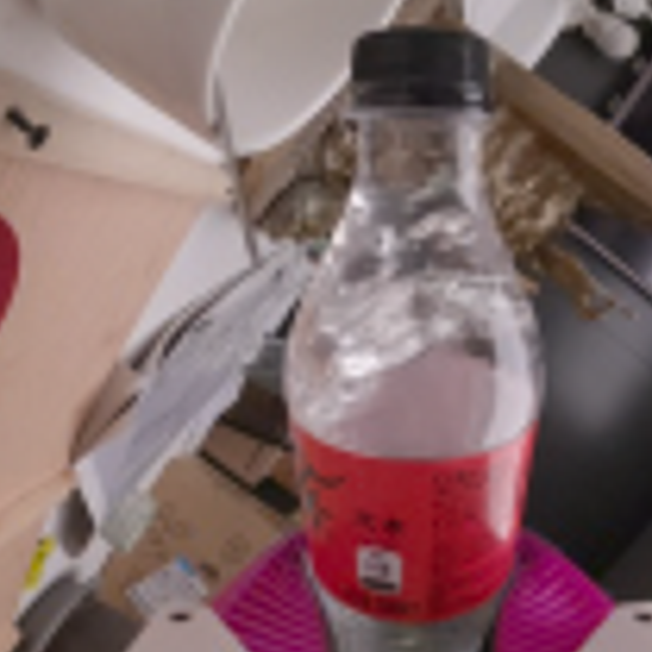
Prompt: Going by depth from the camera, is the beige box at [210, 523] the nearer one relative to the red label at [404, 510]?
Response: No

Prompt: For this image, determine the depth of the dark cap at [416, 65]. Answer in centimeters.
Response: About 8.5 cm

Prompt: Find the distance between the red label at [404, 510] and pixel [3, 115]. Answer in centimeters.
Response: About 15.0 cm

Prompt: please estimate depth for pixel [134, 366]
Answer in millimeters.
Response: About 444 mm

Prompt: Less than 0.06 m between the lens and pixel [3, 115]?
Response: No

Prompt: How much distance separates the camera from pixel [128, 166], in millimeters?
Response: About 218 mm

